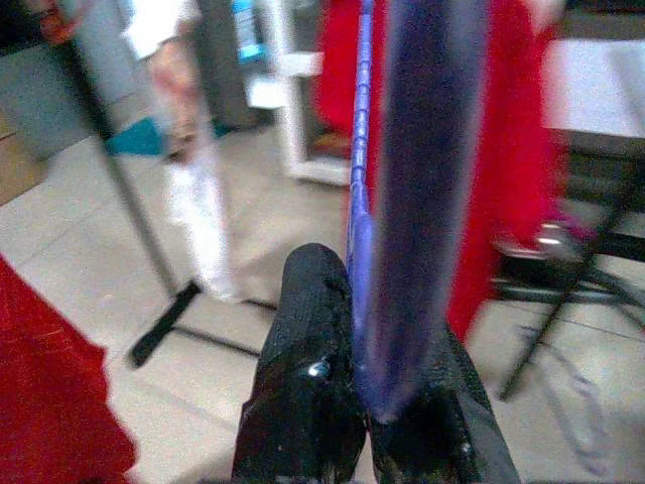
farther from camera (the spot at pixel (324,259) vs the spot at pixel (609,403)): The spot at pixel (609,403).
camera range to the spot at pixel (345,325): 67 mm.
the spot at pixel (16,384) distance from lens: 285 mm.
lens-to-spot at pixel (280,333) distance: 67 mm.
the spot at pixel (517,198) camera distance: 362 mm.
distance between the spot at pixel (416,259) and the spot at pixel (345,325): 21 mm.
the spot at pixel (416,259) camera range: 52 mm.
